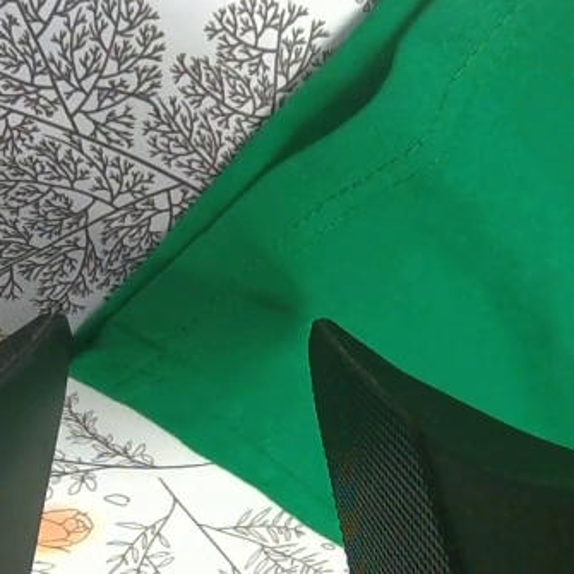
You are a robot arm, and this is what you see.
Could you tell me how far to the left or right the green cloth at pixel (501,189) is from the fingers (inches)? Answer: right by 2.7
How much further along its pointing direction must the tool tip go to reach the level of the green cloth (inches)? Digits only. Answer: 0.9
